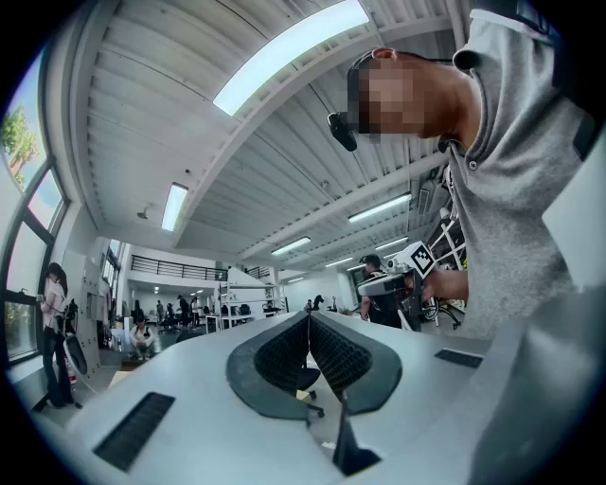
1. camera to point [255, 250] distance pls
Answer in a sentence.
Point [255, 250] has a depth from the camera of 3.76 m.
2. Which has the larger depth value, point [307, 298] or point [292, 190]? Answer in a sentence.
Comparing how far point [307, 298] and point [292, 190] are from the camera, the farther is point [307, 298].
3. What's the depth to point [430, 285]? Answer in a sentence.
The distance from the camera to point [430, 285] is 0.25 m.
